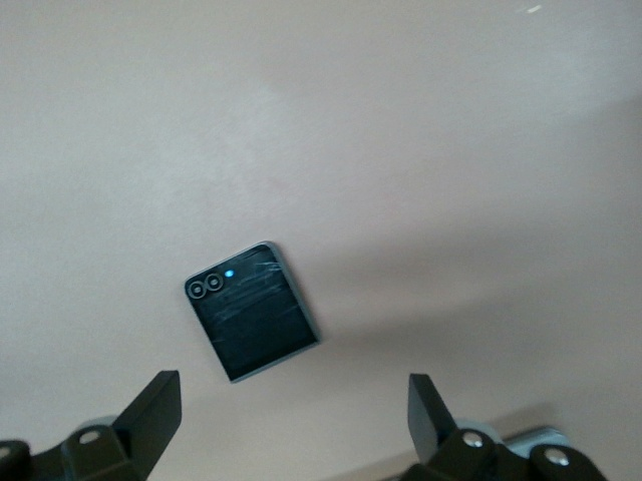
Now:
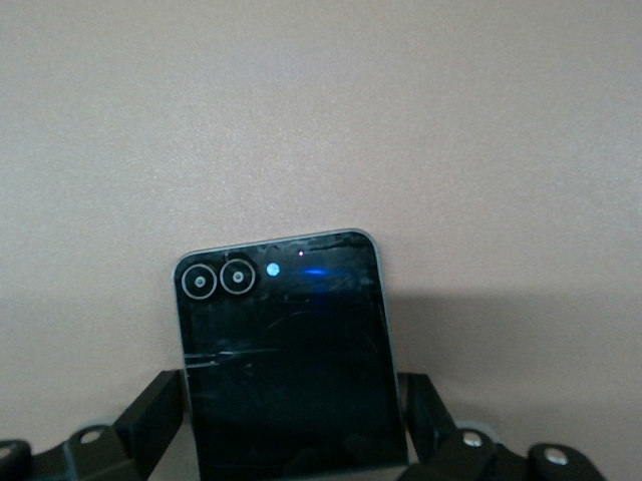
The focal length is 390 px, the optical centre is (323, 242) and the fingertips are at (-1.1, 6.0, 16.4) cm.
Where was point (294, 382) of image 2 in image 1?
[257, 324]
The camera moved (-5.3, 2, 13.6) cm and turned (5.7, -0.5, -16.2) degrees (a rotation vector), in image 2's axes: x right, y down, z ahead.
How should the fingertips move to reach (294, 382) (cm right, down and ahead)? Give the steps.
Same point in image 1: (257, 324)
Lens distortion: small
Without the rotation = (257, 324) rotated by (-5.7, 0.5, 16.2) degrees = (233, 343)
Parallax in x = 233 - 294 = -61 px
Pixels from centre = 233 - 323 = -90 px
Depth = (focal length * move right - pixels from centre * move ahead) / parallax = (390 * (-5.3) - (-90) * 13.6) / (-61) = (-2067 - (-1224)) / (-61) = -843 / (-61) = 13.8 cm
Right of the camera = (x - centre x) * depth / focal length = (294 - 323) * 13.8 / 390 = -1.0 cm
Down from the camera = (y - centre y) * depth / focal length = (382 - 242) * 13.8 / 390 = 5.0 cm
Offset = (right, down, depth) - fingertips = (-1.0, 5.0, 13.8) - (-1.1, 6.0, 16.4) = (0.1, -1.0, -2.6) cm
If I closed now, would that point be between the fingertips? maybe
